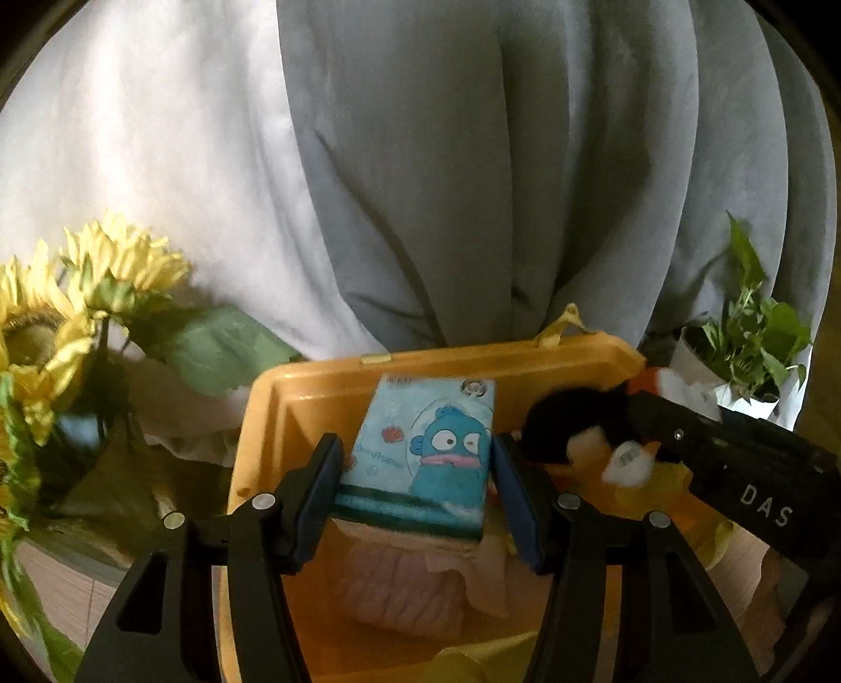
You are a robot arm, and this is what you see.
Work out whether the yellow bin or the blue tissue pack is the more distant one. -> yellow bin
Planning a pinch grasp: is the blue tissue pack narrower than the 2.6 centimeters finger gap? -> No
